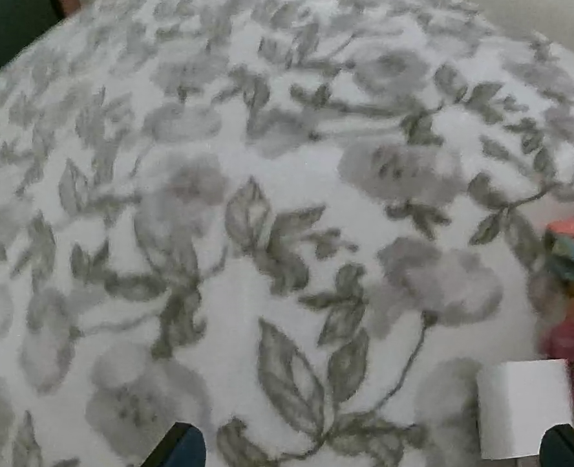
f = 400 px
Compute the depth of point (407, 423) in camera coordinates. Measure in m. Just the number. 0.159
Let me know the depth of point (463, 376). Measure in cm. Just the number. 16.7
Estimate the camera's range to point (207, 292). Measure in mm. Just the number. 207
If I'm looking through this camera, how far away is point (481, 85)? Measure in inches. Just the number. 11.1
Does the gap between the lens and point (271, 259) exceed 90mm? yes
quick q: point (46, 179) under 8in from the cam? no
